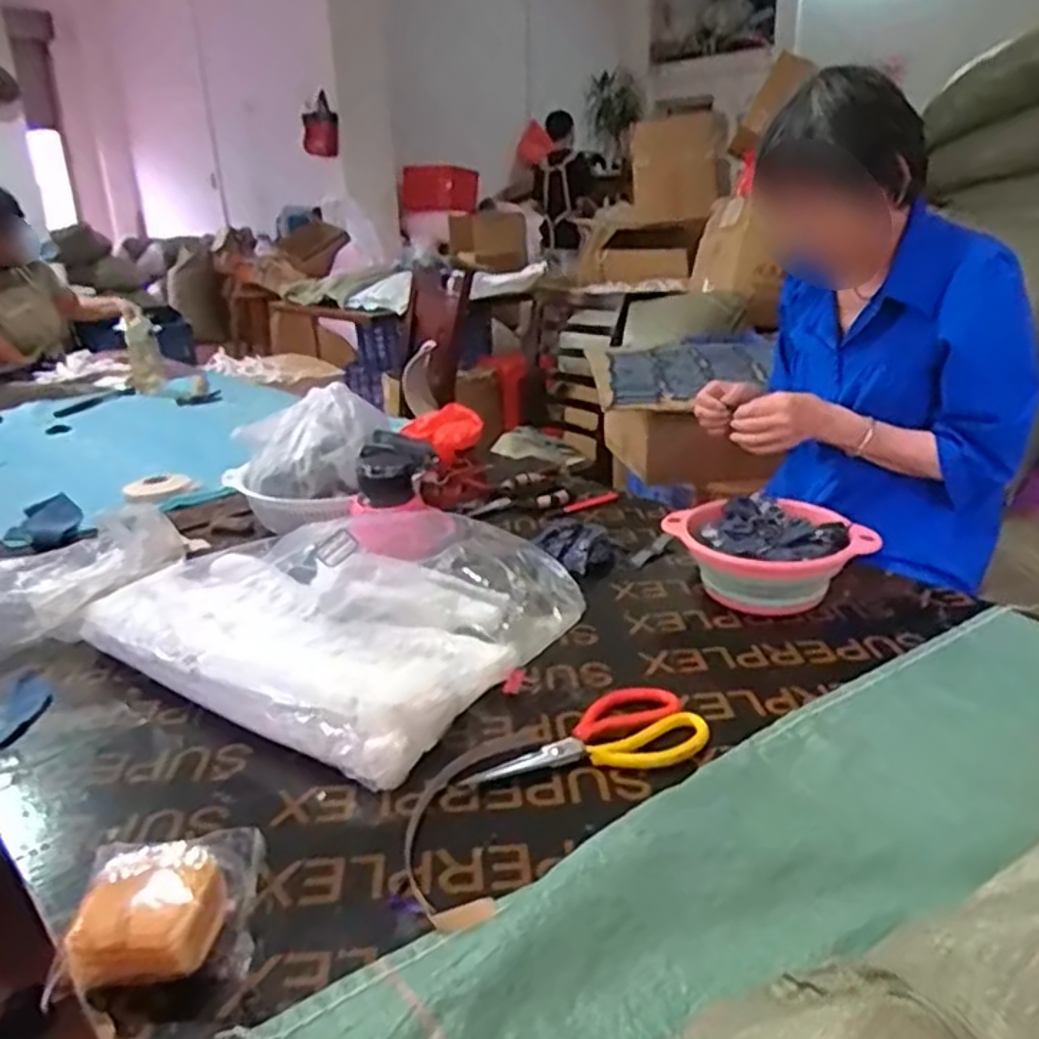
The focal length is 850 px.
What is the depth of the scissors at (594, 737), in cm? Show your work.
Opposite edges: (468, 777), (695, 756)
Real size parallel to the image plane ~ 19.2 cm
Size in the image = sqrt((695 - 468)**2 + (777 - 756)**2) = 228 px
Depth = focal length * real size / size in the image = 850 * 19.2 / 228 = 71.6 cm
